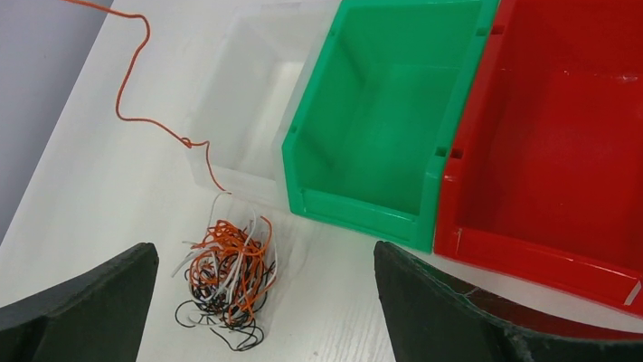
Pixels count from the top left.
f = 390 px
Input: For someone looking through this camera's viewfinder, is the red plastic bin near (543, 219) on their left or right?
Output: right
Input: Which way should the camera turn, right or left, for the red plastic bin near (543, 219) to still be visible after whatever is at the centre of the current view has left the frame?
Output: right
